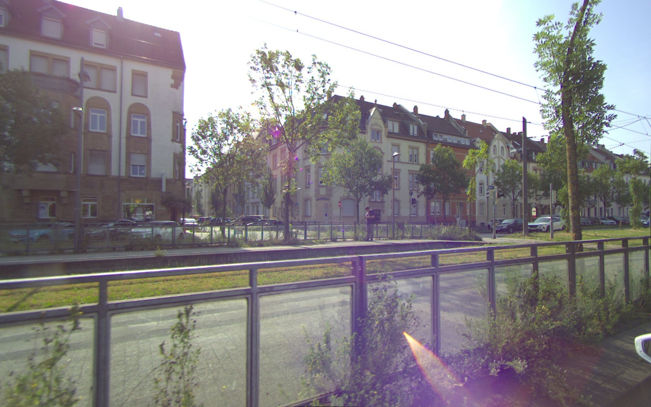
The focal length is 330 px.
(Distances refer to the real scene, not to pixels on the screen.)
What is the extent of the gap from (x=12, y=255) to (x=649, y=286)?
14.4m

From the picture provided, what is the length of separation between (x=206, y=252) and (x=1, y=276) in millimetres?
4759

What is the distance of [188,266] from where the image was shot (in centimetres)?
974

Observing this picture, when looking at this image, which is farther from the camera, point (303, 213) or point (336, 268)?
point (303, 213)

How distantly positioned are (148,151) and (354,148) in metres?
18.8

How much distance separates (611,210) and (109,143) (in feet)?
329

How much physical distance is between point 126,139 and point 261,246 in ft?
78.7

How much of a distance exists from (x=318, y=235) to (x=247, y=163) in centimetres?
1433

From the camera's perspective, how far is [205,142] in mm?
22555

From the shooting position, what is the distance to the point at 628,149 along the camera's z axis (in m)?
33.4

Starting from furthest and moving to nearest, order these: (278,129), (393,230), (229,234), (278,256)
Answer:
1. (393,230)
2. (278,129)
3. (229,234)
4. (278,256)

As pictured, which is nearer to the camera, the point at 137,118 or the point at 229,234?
the point at 229,234

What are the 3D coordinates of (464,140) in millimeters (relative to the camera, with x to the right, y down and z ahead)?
(21786, -10067, 53212)

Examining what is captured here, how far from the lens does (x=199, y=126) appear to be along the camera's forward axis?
23.0 meters

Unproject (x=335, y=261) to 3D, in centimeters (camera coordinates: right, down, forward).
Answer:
(23, 169, 1063)

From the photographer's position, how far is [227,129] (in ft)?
76.7

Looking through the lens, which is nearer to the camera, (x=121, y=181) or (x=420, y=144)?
(x=121, y=181)

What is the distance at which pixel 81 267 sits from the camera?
29.5 ft

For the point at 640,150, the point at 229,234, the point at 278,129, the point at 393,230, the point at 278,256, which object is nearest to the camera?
the point at 278,256

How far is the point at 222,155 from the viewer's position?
81.0 ft

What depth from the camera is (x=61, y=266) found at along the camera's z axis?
8.76 m

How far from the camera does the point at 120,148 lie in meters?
29.0

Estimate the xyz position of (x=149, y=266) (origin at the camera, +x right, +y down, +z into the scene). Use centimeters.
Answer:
(-511, 166, 953)
